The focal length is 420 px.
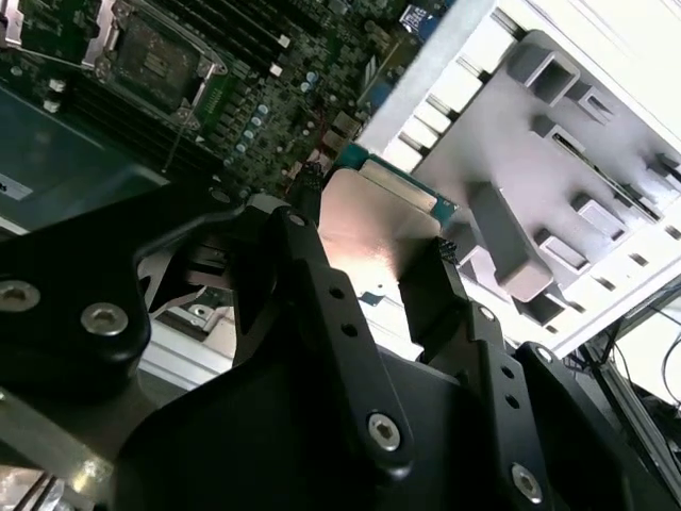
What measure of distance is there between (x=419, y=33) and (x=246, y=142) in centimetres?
19.8

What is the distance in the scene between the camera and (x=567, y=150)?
0.354 meters

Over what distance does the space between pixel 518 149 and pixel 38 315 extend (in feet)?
1.291

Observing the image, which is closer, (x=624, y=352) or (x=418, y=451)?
(x=418, y=451)

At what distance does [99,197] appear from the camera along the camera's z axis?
32.9cm

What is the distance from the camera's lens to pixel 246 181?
1.297ft

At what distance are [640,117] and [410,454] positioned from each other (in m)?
0.413

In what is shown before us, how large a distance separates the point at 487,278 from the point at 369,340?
0.409m

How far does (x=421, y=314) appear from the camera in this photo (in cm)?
13.7

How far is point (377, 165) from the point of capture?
135mm

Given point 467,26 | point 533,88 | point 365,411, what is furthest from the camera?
point 533,88

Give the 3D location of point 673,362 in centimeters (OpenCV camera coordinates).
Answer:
(116.1, 37.8, 144.9)

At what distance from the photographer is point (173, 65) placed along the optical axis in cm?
34.4

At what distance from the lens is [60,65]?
34.9 centimetres

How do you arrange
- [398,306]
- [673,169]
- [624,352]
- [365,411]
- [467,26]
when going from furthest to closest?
[624,352] → [398,306] → [673,169] → [467,26] → [365,411]

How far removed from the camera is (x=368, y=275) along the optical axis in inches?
6.10

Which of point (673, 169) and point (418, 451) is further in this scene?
point (673, 169)

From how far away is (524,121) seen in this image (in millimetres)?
366

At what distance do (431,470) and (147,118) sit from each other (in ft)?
1.263

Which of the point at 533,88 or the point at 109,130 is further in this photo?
the point at 109,130

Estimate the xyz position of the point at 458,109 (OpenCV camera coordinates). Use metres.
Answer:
(0.105, -0.127, 0.370)

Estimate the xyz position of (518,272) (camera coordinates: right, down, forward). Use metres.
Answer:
(0.121, 0.012, 0.283)

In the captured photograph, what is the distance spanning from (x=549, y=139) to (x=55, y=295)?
1.229ft
